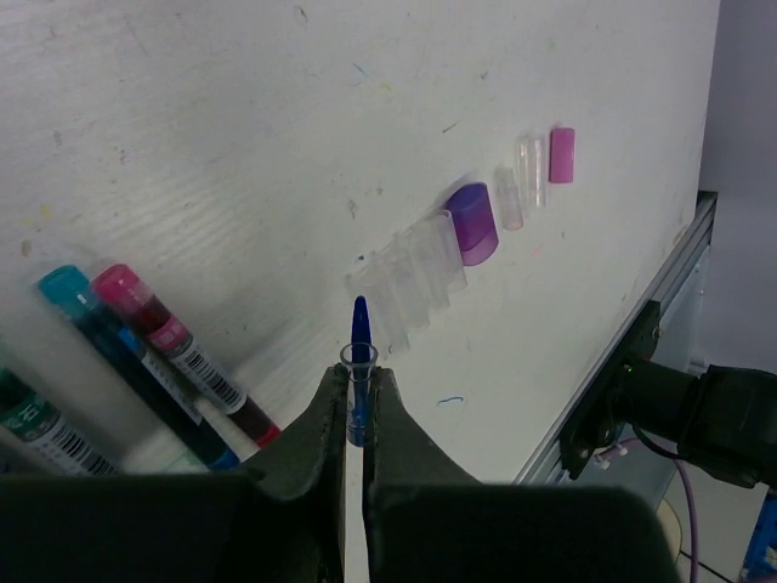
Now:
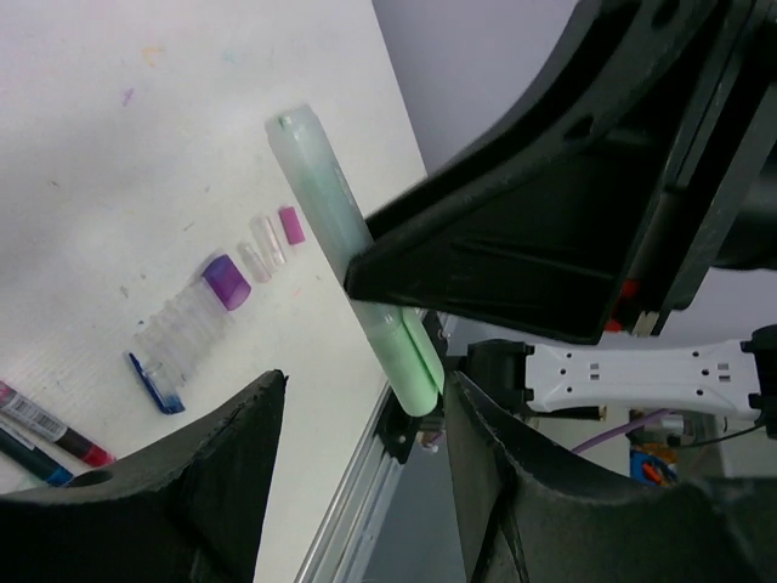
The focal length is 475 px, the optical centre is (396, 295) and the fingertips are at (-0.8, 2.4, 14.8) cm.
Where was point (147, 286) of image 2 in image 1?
[380, 206]
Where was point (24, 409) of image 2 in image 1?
[199, 367]
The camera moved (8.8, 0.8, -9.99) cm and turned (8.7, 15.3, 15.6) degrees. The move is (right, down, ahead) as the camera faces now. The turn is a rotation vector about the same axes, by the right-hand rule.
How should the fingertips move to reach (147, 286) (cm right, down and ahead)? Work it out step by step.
In image 1: (380, 206)
Lens distortion: small
Without the rotation = (380, 206) rotated by (-8.7, -15.3, -15.6) degrees = (237, 302)
Shift in x = 237 − 147 = 90 px
Pixels from centre = 237 − 396 = -159 px
Depth = (focal length × move right − pixels from centre × move ahead) / shift = (475 × 8.8 − (-159) × (-9.99)) / 90 = (4180 − 1588.41) / 90 = 2591.59 / 90 = 28.8 cm
Right of the camera = (x − centre x) × depth / focal length = (147 − 396) × 28.8 / 475 = -15.1 cm
Down from the camera = (y − centre y) × depth / focal length = (286 − 295) × 28.8 / 475 = -0.5 cm
Offset = (right, down, depth) − fingertips = (-15.1, -0.5, 28.8) − (-0.8, 2.4, 14.8) = (-14.3, -2.9, 14.0) cm
Would the fingertips close on that exact spot? no
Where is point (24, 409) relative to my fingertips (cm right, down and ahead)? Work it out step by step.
In image 1: (199, 367)
Lens distortion: small
Without the rotation = (199, 367) rotated by (-8.7, -15.3, -15.6) degrees = (60, 544)
Shift in y = 544 − 409 = 135 px
Pixels from centre = 544 − 295 = 249 px
Depth = (focal length × move down − pixels from centre × move ahead) / shift = (475 × 0.8 − 249 × (-9.99)) / 135 = (380 − (-2487.51)) / 135 = 2867.51 / 135 = 21.2 cm
Right of the camera ≈ -16.8 cm
Down from the camera ≈ 5.2 cm
Offset = (right, down, depth) − fingertips = (-16.8, 5.2, 21.2) − (-0.8, 2.4, 14.8) = (-16.0, 2.8, 6.4) cm
Would the fingertips close on that exact spot? no
